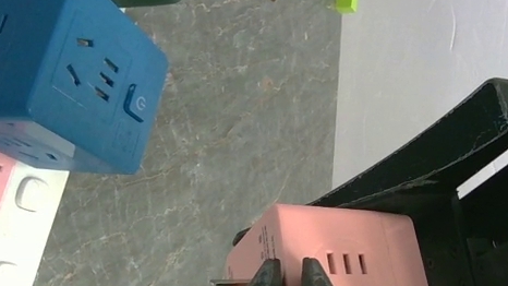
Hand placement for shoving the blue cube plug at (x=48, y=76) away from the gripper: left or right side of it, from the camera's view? right
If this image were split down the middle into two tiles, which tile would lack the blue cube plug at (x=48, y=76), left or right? right
